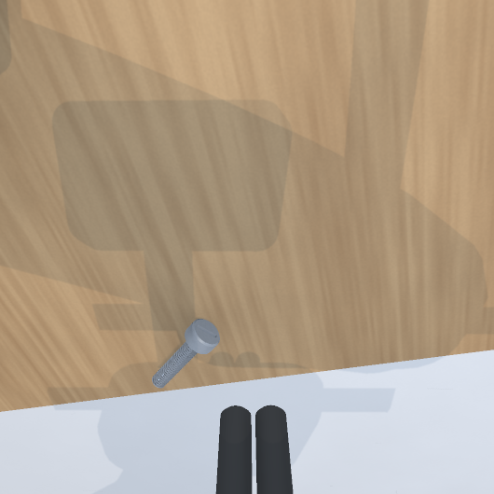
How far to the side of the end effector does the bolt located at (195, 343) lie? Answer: 19 millimetres to the left
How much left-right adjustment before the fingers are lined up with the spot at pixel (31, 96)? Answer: 58 millimetres to the left
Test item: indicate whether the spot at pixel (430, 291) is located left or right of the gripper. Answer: Right
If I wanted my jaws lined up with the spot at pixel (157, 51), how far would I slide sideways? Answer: 24 millimetres to the left
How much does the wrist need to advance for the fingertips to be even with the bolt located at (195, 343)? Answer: Approximately 27 millimetres
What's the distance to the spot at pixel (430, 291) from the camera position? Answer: Approximately 144 millimetres
